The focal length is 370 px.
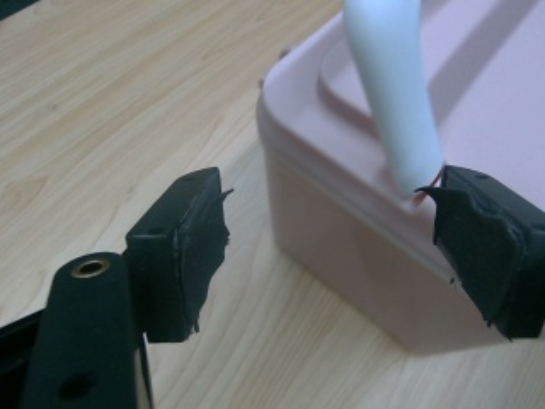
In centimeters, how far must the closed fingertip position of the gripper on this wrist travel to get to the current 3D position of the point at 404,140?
2.9

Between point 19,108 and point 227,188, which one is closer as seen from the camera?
point 227,188

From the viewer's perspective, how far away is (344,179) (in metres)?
0.139

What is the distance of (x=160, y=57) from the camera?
0.366 m

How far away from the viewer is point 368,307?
0.231 m

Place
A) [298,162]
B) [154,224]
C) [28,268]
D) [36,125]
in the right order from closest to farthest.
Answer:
[154,224]
[298,162]
[28,268]
[36,125]

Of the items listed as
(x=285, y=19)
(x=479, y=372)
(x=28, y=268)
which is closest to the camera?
(x=479, y=372)

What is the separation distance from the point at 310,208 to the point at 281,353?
4.65 inches

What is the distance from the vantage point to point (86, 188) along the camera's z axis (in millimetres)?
301

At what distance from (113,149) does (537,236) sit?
0.314m

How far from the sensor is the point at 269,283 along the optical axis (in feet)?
0.863

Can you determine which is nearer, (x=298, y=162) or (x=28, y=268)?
(x=298, y=162)

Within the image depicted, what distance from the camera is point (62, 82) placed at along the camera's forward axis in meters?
0.352

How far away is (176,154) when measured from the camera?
0.314m

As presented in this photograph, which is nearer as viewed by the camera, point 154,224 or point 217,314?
point 154,224

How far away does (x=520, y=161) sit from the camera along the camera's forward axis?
0.148 meters

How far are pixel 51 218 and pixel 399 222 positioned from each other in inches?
10.32

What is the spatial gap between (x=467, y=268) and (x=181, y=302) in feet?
0.225

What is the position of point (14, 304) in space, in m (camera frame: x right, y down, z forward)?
(-0.171, 0.067, 0.262)

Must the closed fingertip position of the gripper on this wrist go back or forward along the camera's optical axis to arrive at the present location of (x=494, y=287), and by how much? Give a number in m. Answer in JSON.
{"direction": "back", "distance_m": 0.029}

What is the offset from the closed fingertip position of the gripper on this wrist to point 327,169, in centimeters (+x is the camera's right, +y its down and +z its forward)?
(0.7, -0.9, 3.5)

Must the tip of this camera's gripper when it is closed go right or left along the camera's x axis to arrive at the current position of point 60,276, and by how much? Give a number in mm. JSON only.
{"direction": "left", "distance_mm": 54}

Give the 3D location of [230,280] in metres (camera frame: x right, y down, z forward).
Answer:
(-0.029, 0.053, 0.265)

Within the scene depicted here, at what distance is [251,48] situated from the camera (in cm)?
37.0

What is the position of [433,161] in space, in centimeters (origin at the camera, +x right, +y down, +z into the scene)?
(4.6, -1.2, 10.1)

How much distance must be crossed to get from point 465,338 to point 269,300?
5.14 inches
